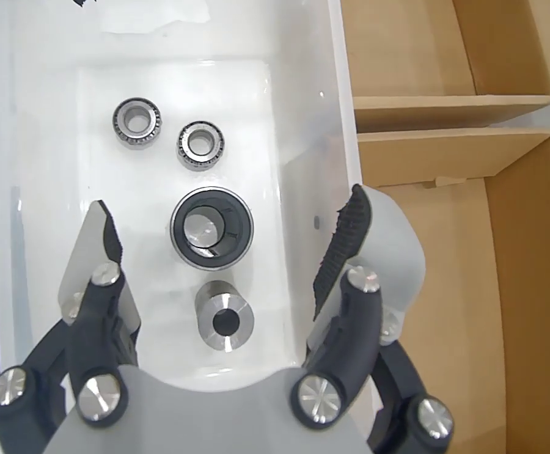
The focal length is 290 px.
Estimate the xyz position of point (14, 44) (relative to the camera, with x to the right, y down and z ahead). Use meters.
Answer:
(-0.142, -0.100, 0.125)

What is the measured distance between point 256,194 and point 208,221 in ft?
0.157

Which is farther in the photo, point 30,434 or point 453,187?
point 453,187

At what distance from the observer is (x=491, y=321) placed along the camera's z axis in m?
0.309

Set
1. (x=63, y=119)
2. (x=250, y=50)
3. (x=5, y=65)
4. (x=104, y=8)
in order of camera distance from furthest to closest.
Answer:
(x=250, y=50)
(x=63, y=119)
(x=104, y=8)
(x=5, y=65)

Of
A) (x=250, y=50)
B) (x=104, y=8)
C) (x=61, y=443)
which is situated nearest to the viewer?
(x=61, y=443)

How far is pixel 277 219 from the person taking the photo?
257 mm

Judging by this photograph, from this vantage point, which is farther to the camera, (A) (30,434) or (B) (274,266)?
(B) (274,266)

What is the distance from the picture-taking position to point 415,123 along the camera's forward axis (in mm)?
235

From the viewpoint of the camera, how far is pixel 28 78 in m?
0.149

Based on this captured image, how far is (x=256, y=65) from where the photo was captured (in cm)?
24.9

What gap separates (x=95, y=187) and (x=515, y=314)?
1.286ft

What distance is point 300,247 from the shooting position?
0.245 m

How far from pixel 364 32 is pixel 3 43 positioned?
29.0cm

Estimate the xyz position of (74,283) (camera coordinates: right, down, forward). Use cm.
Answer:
(-6.0, 1.8, 8.1)

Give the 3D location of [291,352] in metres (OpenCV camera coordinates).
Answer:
(0.012, 0.107, 0.262)

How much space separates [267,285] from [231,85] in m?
0.176

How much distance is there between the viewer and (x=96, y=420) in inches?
2.05

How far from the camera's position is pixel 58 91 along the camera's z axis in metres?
0.201

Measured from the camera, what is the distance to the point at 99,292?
7.8 centimetres

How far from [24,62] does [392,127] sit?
257 mm

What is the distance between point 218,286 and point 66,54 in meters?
0.225

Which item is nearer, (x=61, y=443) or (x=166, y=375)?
(x=61, y=443)
